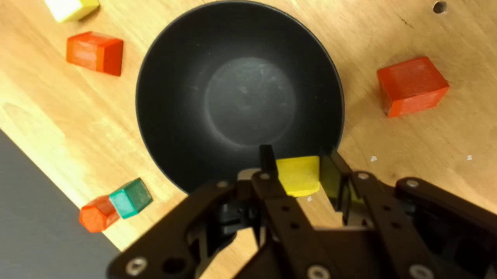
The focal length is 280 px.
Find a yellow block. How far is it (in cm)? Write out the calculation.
Position in the image: (298, 176)
Endpoints: (297, 157), (301, 196)
Span in the image = sqrt((301 - 297)^2 + (196 - 157)^2) = 39 px
Actual span ≈ 2.3 cm
Depth = focal length * actual span / span in the image = 280 * 2.3 / 39 = 16.5 cm
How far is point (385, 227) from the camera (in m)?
0.088
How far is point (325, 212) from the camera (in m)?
0.307
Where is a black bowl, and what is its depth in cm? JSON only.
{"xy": [248, 101], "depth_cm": 27.9}
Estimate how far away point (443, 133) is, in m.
0.260
